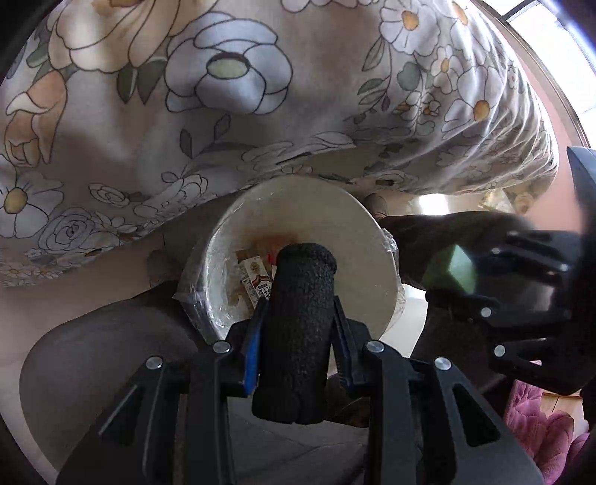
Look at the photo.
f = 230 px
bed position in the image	column 224, row 93
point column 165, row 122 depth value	7.2 centimetres
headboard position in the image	not in frame
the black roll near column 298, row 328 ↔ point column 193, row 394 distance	4.9 centimetres
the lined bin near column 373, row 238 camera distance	29.7 centimetres
